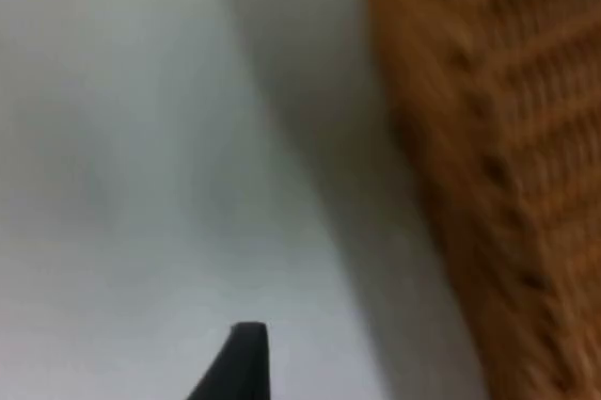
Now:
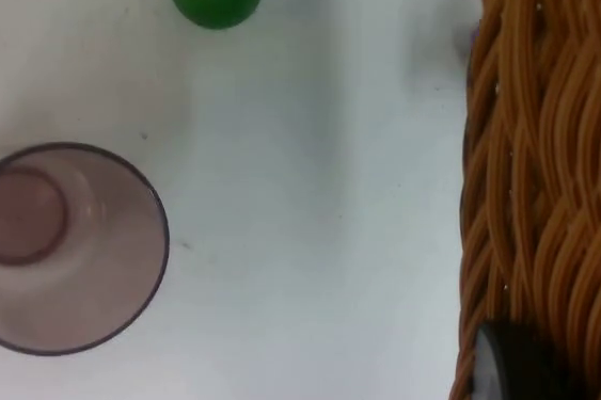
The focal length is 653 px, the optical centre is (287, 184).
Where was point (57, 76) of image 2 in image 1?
out of view
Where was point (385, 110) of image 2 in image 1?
out of view
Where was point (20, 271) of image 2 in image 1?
out of view
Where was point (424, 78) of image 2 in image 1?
out of view
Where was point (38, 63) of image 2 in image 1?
out of view
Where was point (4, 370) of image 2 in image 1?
out of view
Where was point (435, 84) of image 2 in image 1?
out of view
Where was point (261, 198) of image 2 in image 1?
out of view
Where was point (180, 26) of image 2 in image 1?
out of view
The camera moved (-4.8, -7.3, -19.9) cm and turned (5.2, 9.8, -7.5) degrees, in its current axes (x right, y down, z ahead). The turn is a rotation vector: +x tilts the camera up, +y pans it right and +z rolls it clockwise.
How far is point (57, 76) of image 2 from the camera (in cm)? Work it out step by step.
Same point in image 1: out of view, so can't triangulate
Depth ≈ 30.2 cm
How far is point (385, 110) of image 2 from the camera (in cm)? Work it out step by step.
Same point in image 1: out of view, so can't triangulate
Depth ≈ 40.2 cm
